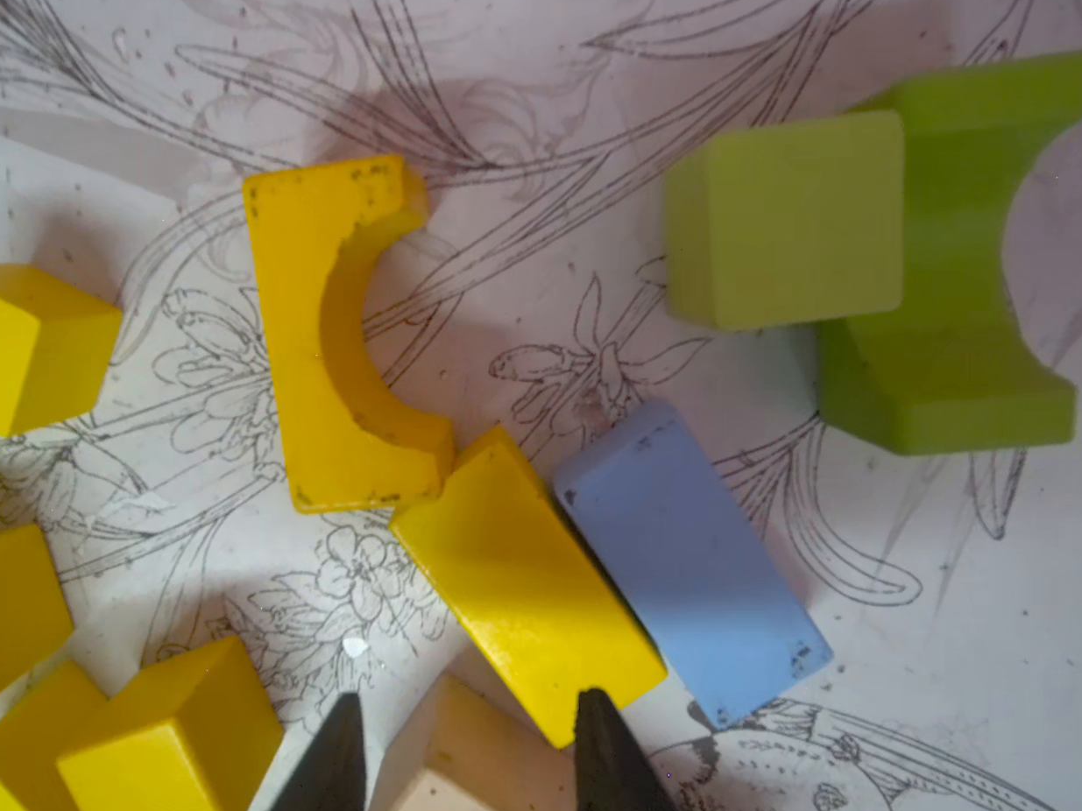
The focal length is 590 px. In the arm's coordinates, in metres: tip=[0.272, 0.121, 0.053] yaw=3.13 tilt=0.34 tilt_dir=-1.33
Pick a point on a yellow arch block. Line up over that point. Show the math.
Yellow arch block: pixel (370, 454)
Spot straight below the gripper: (485, 626)
Error right in the picture ≈ -0.020 m
Error up in the picture ≈ 0.038 m
Picture right, in the arm's axes = (cos(yaw), sin(yaw)) = (cos(3.13), sin(3.13)) = (-1.000, 0.012)
Picture up, in the arm's axes = (-sin(yaw), cos(yaw)) = (-0.012, -1.000)
Move = error right × picture right + error up × picture up = -0.020 × (-1.000, 0.012) + 0.038 × (-0.012, -1.000) = (0.020, -0.038) m
Goal = tip + move = (0.272, 0.121) + (0.020, -0.038) = (0.292, 0.083) m
Distance to move = √(0.020² + (-0.038)²) = 0.043 m
Lined up already (within 0.02 m)? 0.043 ≥ 0.02, so no
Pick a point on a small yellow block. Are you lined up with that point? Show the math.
Small yellow block: pixel (492, 546)
Spot straight below the gripper: (485, 626)
Error right in the picture ≈ 0.001 m
Error up in the picture ≈ 0.016 m
Picture right, in the arm's axes = (cos(yaw), sin(yaw)) = (cos(3.13), sin(3.13)) = (-1.000, 0.012)
Picture up, in the arm's axes = (-sin(yaw), cos(yaw)) = (-0.012, -1.000)
Move = error right × picture right + error up × picture up = 0.001 × (-1.000, 0.012) + 0.016 × (-0.012, -1.000) = (-0.001, -0.016) m
Goal = tip + move = (0.272, 0.121) + (-0.001, -0.016) = (0.271, 0.105) m
Distance to move = √((-0.001)² + (-0.016)²) = 0.016 m
Lined up (within 0.02 m)? 0.016 < 0.02, so yes
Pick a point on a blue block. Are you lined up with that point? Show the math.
Blue block: pixel (655, 513)
Spot straight below the gripper: (485, 626)
Error right in the picture ≈ 0.034 m
Error up in the picture ≈ 0.024 m
Picture right, in the arm's axes = (cos(yaw), sin(yaw)) = (cos(3.13), sin(3.13)) = (-1.000, 0.012)
Picture up, in the arm's axes = (-sin(yaw), cos(yaw)) = (-0.012, -1.000)
Move = error right × picture right + error up × picture up = 0.034 × (-1.000, 0.012) + 0.024 × (-0.012, -1.000) = (-0.034, -0.024) m
Goal = tip + move = (0.272, 0.121) + (-0.034, -0.024) = (0.238, 0.097) m
Distance to move = √((-0.034)² + (-0.024)²) = 0.042 m
Lined up (within 0.02 m)? 0.042 ≥ 0.02, so no
